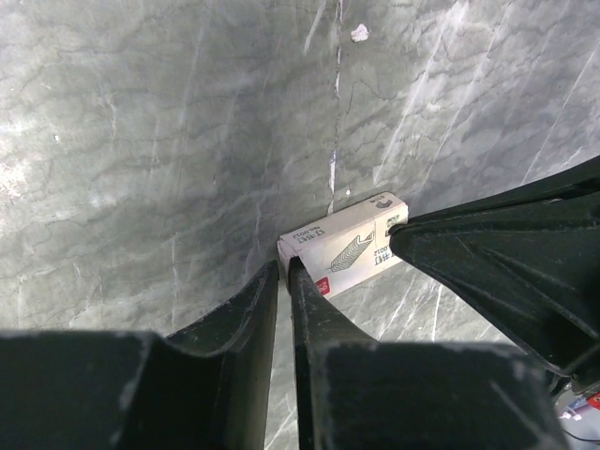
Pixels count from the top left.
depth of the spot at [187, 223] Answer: About 13.3 centimeters
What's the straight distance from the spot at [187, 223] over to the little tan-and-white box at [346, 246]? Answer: About 6.3 centimeters
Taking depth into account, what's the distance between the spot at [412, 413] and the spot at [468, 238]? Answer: About 12.3 centimeters
